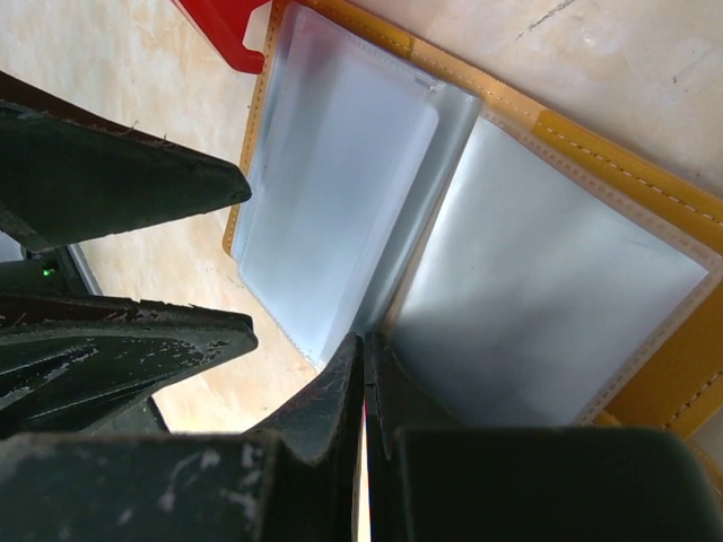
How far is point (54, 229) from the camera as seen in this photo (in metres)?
0.157

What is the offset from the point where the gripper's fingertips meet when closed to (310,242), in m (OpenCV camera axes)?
(-0.017, -0.030, 0.000)

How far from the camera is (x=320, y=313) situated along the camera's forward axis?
15.0 cm

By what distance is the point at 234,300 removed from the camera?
8.55 inches

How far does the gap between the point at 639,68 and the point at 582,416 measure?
2.76 inches

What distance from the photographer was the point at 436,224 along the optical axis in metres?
0.121

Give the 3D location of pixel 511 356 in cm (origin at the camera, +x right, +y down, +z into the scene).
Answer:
(3.4, 1.9, 10.9)

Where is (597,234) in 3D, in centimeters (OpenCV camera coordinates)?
(4.6, -0.7, 9.3)

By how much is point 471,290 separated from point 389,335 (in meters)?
0.032

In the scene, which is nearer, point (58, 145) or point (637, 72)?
point (637, 72)

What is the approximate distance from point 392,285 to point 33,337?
0.082 metres

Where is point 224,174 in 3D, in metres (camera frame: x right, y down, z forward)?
(-0.042, -0.030, 0.152)

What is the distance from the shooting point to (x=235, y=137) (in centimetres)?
19.6

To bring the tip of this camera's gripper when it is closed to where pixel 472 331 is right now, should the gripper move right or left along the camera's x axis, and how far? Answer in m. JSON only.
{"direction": "right", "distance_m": 0.025}

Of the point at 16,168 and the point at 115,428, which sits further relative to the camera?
the point at 115,428

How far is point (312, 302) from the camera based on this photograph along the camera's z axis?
15.2 centimetres

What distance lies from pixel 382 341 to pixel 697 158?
0.273ft

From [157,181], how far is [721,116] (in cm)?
14.0

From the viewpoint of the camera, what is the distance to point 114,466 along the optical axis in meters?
0.033

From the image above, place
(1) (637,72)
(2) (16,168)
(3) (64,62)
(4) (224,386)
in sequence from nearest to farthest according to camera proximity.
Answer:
(1) (637,72) → (2) (16,168) → (4) (224,386) → (3) (64,62)

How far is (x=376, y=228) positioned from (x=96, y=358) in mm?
74

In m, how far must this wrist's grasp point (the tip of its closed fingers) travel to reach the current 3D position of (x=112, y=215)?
0.089

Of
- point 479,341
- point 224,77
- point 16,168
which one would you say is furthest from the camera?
point 224,77

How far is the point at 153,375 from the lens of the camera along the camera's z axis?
12.4 centimetres

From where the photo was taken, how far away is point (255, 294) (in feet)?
0.571

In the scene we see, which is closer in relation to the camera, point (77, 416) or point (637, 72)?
point (637, 72)

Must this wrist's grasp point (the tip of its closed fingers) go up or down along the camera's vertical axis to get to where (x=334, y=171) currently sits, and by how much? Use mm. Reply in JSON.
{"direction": "up", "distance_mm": 50}
